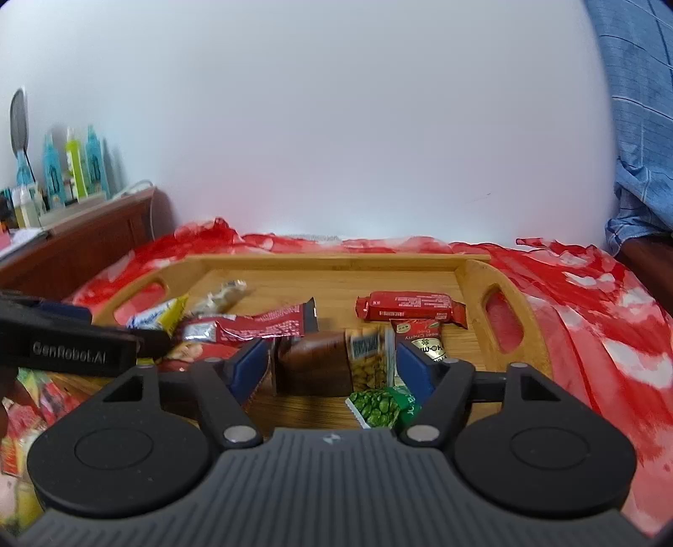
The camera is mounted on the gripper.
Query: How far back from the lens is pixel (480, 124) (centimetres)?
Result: 43.9 cm
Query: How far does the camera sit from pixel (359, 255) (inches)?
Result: 13.8 in
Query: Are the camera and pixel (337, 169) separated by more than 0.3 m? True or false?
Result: True
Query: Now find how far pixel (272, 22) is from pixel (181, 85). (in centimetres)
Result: 24.2 cm
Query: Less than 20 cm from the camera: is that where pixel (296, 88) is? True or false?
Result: False
